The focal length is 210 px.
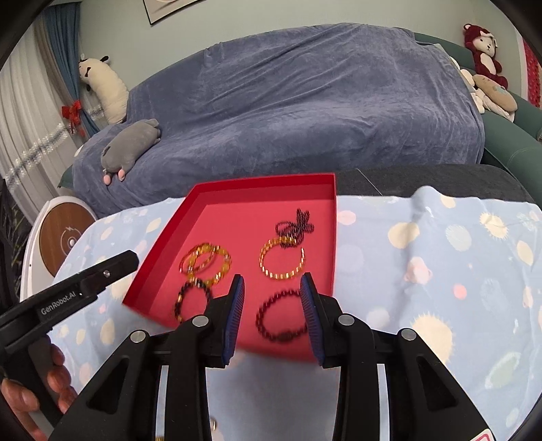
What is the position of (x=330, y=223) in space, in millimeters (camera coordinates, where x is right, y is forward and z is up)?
(83, 289, -4)

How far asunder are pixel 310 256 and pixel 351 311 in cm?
8.9

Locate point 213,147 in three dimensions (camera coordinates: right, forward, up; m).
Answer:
(-0.235, 0.812, 0.300)

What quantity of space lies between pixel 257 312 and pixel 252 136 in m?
0.712

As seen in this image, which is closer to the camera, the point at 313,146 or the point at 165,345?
the point at 165,345

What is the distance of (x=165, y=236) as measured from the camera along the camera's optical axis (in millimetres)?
292

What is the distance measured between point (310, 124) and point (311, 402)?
0.812 meters

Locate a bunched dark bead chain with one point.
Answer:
(294, 226)

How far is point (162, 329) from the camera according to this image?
0.221 metres

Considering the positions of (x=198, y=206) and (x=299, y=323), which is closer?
(x=299, y=323)

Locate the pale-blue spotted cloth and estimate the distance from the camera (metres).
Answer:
(424, 272), 0.187 metres

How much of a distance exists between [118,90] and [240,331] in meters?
1.948

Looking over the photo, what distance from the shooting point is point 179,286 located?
267 millimetres

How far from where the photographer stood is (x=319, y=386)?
0.145 m

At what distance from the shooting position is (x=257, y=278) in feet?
0.833

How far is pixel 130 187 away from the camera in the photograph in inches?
35.19

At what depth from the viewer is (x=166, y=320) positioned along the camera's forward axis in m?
0.230

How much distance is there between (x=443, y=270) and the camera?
187mm

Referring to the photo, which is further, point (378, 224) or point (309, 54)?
point (309, 54)
